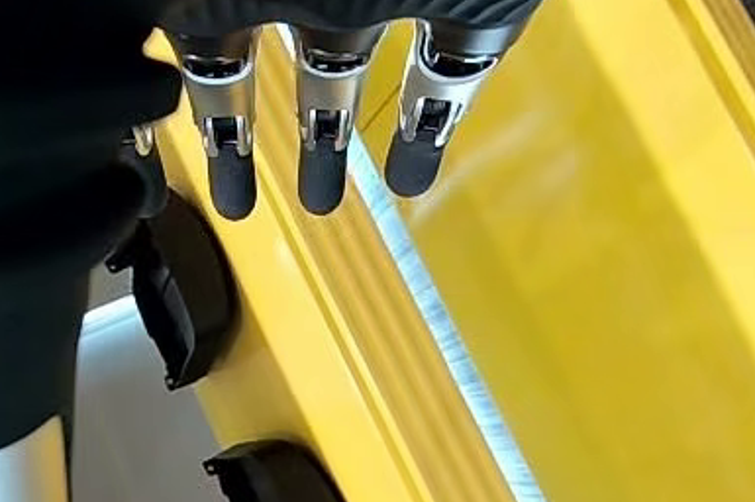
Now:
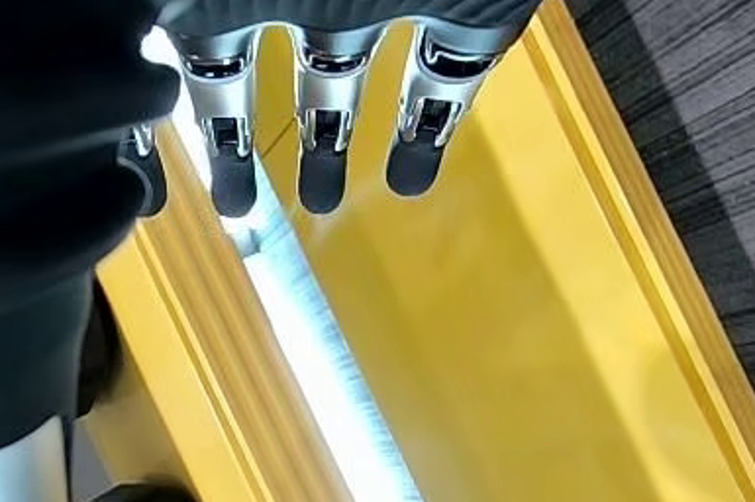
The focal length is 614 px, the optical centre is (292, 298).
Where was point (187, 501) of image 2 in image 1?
[309, 456]
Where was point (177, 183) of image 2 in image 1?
hidden
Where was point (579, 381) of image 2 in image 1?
[721, 345]
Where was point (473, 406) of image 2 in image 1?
[594, 378]
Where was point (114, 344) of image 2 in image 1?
[235, 303]
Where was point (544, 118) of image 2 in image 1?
[680, 56]
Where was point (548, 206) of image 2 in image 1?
[685, 153]
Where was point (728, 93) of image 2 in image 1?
out of view
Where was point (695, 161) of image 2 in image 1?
out of view
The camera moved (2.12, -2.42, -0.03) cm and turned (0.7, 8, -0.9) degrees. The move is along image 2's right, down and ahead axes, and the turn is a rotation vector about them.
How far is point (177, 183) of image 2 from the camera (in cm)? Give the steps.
Same point in image 1: hidden, so can't triangulate
Estimated depth: about 32.5 cm
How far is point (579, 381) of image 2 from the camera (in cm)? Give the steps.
Same point in image 1: (721, 345)
Lens distortion: small
Corrected for the turn = (721, 345) rotated by (-0.7, -8, 0.9) degrees = (604, 354)
Disparity in y = 354 - 381 = -27 px
Pixels from centre = 354 - 298 = 56 px
Depth = (focal length * move down - pixels from centre * move ahead) / disparity = (614 * (-2.42) - 56 * (-0.03)) / (-27) = (-1485.88 - (-1.68)) / (-27) = -1484.2 / (-27) = 55.0 cm
